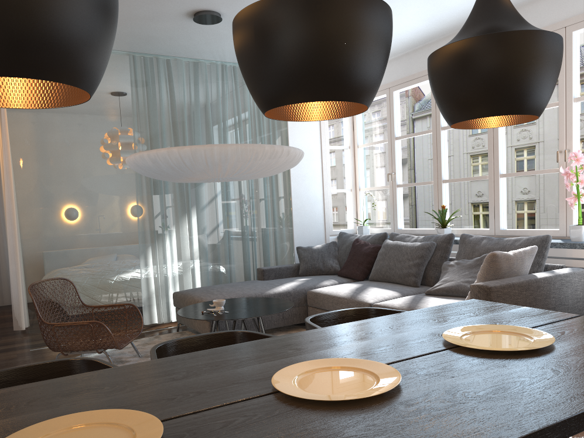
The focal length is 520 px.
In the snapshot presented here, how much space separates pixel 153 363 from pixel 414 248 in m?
3.35

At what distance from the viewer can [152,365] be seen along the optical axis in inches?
65.5

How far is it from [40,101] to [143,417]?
757 mm

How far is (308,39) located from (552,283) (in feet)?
9.30

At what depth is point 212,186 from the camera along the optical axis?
5616 millimetres

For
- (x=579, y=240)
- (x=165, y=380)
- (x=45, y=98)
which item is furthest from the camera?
(x=579, y=240)

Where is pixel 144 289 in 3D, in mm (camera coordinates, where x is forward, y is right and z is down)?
(5227, -1495, 718)

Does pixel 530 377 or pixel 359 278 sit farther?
pixel 359 278

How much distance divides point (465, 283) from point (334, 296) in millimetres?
1130

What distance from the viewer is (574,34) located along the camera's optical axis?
18183 millimetres

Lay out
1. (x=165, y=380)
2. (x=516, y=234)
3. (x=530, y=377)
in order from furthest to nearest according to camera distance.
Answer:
(x=516, y=234) > (x=165, y=380) > (x=530, y=377)

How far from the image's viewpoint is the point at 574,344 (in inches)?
65.2

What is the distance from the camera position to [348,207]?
43.8m

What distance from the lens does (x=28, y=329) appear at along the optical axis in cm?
469

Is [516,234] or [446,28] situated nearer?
[516,234]

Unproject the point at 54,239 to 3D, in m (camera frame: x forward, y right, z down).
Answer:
(4.81, -2.21, 0.19)

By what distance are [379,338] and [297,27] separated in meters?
1.13

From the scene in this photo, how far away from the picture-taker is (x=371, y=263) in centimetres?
512

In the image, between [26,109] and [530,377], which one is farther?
[26,109]

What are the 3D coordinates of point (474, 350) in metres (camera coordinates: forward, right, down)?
(1.64, 0.59, 0.42)

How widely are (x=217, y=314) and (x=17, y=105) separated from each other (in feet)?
8.29

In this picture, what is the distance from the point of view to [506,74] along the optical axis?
155cm

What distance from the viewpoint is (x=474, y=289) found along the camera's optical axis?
3.14m
